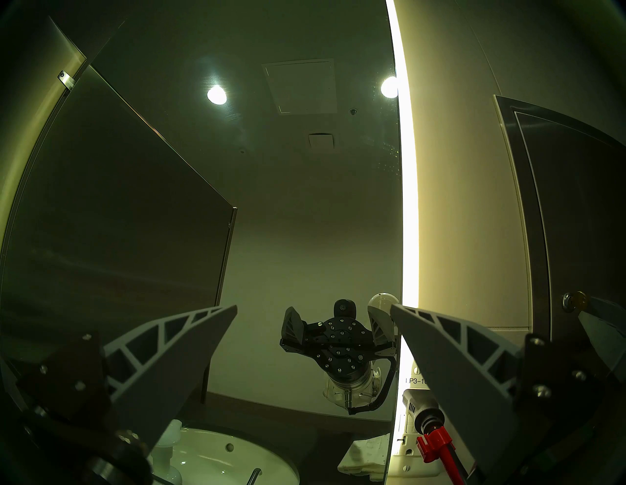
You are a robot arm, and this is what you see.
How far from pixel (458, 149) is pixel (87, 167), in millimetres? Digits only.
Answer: 597
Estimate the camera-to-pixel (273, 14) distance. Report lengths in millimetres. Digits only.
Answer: 956
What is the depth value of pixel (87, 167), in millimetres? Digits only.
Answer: 358
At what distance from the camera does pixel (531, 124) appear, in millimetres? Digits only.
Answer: 257
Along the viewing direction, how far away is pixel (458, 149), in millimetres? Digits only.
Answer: 271
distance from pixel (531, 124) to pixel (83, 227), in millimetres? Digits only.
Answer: 717
